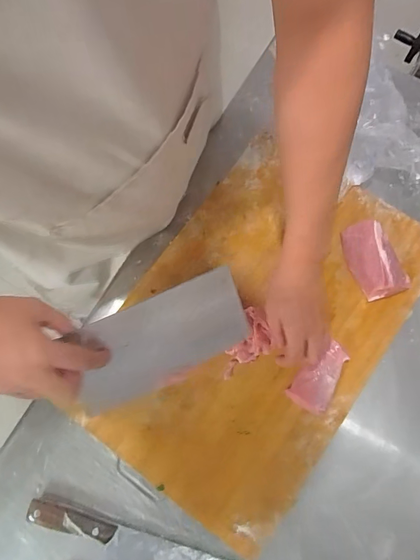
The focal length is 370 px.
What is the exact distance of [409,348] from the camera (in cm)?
59.9

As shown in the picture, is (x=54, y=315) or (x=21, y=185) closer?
(x=21, y=185)

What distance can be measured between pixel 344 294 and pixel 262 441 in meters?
0.259

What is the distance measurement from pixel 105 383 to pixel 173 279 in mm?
215

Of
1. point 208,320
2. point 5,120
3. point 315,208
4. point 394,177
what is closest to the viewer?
point 5,120

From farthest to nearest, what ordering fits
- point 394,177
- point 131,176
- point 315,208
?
point 394,177 → point 315,208 → point 131,176

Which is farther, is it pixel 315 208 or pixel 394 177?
pixel 394 177

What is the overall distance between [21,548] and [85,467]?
0.456 feet

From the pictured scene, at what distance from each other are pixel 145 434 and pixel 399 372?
410 millimetres

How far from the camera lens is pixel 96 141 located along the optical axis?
1.112 ft

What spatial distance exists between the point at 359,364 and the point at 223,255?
27.1 centimetres

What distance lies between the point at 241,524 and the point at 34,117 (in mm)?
539

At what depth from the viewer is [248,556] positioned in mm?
503

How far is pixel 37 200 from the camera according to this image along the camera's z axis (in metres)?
0.350

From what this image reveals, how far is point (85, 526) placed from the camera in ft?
1.666

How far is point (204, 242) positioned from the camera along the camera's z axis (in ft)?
2.036

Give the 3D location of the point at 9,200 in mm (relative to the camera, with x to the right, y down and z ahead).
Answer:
(-175, -69, 332)

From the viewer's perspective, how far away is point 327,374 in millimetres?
534

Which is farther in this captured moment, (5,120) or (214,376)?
(214,376)

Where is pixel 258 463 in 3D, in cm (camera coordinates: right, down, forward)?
(7.0, 26.5, 52.6)

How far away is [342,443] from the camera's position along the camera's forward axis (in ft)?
1.877

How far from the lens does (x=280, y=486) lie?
1.687 ft

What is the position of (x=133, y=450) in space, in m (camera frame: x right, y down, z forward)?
(-0.111, 0.247, 0.530)
